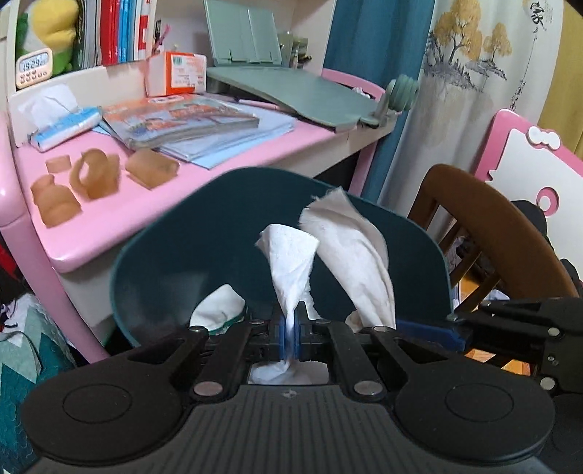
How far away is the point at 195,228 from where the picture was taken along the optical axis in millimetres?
234

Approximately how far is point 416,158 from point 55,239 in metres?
1.16

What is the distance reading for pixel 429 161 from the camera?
99.6cm

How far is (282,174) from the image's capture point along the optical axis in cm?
27.9

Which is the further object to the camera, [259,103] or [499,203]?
[259,103]

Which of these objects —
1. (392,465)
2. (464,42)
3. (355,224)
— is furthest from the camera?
(464,42)

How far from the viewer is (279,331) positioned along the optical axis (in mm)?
108

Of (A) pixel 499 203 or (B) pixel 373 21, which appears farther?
(B) pixel 373 21

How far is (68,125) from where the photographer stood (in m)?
0.28

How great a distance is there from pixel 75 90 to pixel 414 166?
3.779 feet

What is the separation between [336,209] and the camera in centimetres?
16.1

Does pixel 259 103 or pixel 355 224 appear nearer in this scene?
pixel 355 224

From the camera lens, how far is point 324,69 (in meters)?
1.01

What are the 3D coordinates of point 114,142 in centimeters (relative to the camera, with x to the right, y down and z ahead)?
(-22.6, -12.9, 28.9)

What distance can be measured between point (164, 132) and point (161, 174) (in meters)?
0.08

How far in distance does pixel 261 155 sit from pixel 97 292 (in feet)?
0.75

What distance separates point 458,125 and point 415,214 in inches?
29.11

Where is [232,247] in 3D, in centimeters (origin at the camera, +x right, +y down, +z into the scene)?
(-6.2, 0.7, 29.9)

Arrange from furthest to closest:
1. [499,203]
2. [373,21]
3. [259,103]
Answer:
[373,21], [259,103], [499,203]

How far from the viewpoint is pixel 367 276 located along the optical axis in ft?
0.47

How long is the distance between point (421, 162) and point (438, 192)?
2.401 feet

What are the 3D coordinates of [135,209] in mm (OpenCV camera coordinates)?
(-122, -26, 195)

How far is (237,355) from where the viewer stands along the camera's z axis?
0.239 feet
